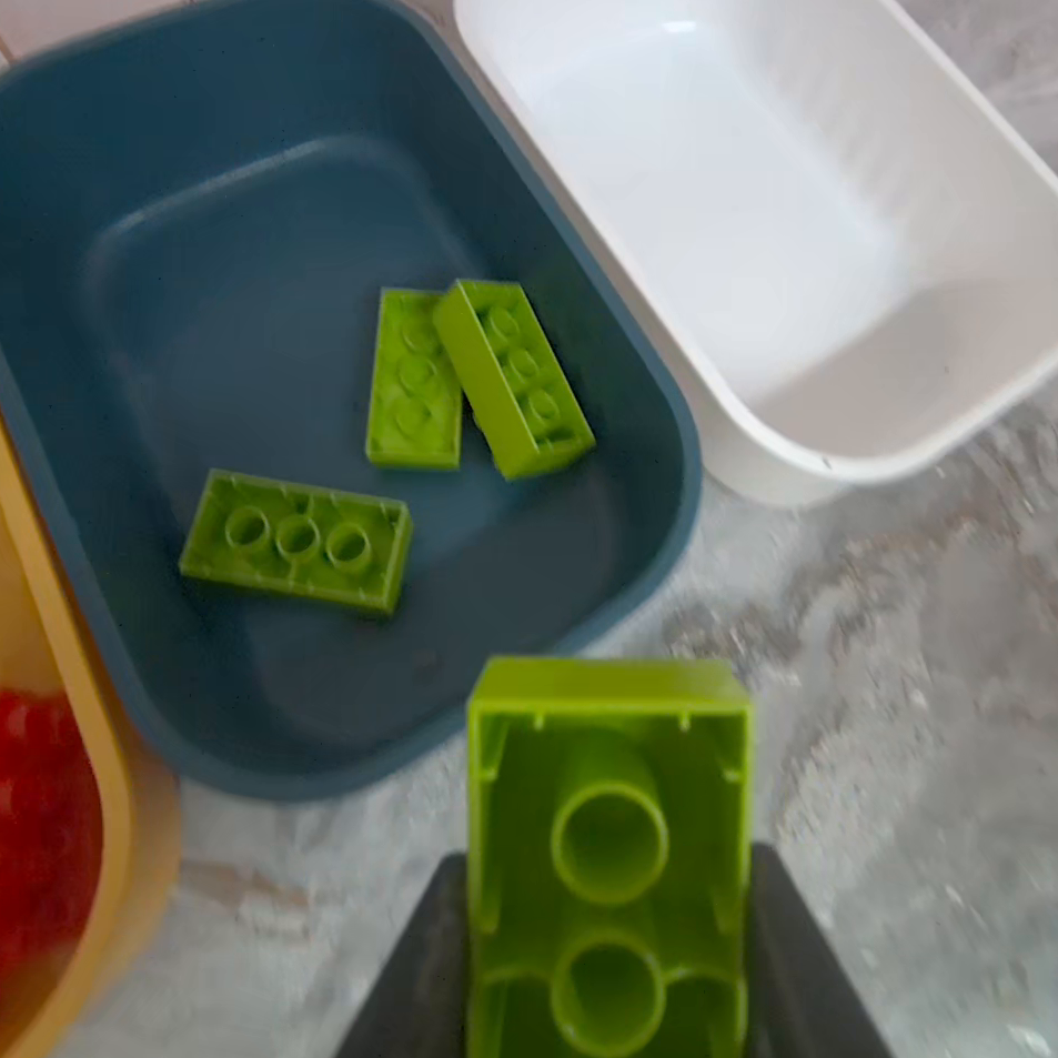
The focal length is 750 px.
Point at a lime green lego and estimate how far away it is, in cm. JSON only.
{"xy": [606, 744], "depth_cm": 7.9}
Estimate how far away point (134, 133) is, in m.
0.264
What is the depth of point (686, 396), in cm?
23.6
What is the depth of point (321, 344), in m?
0.282
